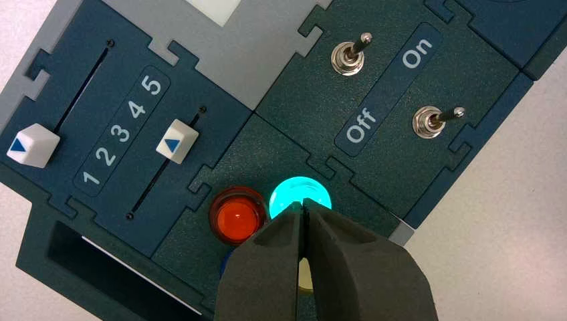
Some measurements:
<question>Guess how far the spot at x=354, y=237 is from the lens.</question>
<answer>8.3 centimeters.</answer>
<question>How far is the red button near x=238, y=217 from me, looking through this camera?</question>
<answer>15.2 centimeters.</answer>
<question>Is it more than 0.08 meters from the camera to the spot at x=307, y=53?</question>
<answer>Yes.</answer>
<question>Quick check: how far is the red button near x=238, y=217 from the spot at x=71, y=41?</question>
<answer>12.3 centimeters.</answer>
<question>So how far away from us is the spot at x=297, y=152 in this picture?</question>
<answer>15.4 centimeters.</answer>
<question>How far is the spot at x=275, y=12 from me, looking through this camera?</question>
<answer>14.5 centimeters.</answer>
